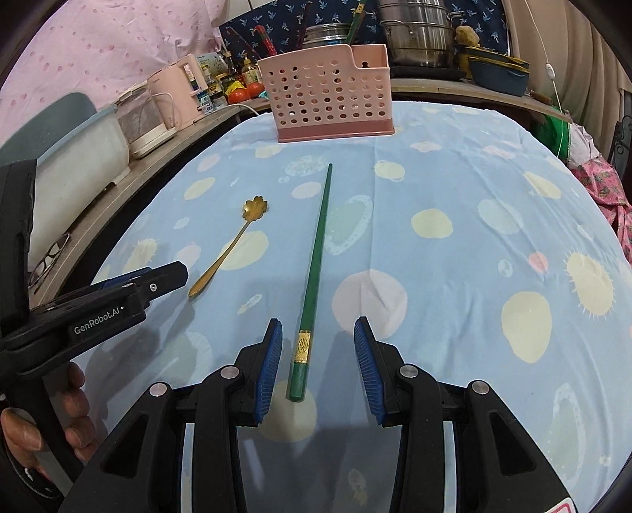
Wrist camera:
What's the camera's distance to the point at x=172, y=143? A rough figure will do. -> ~46 centimetres
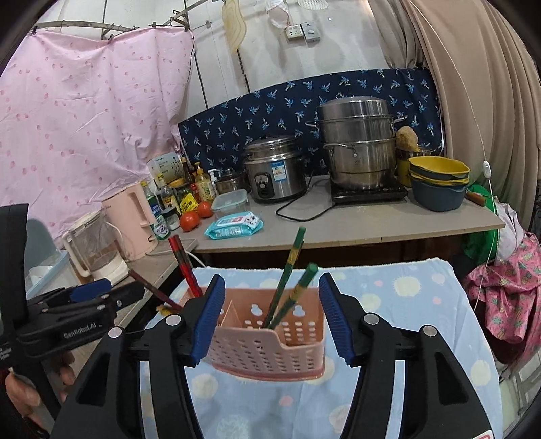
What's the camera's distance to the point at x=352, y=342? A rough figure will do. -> ~7 centimetres
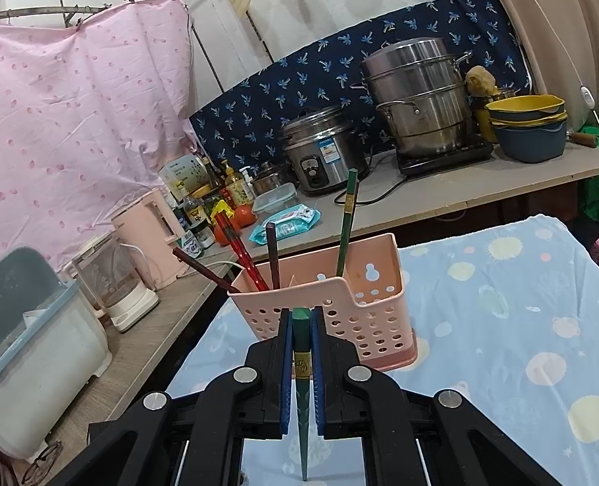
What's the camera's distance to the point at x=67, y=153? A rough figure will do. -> ~65 centimetres
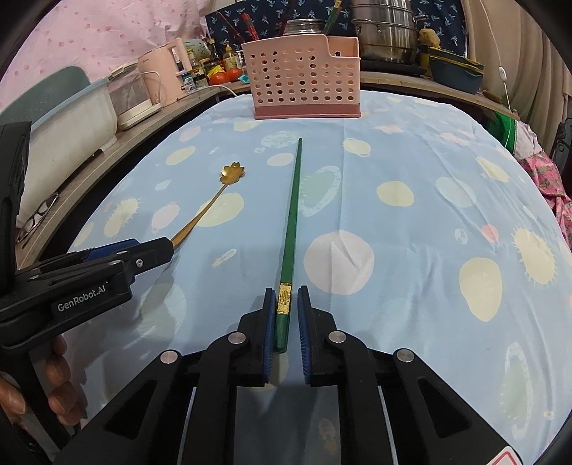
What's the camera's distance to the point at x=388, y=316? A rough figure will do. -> ~11 centimetres
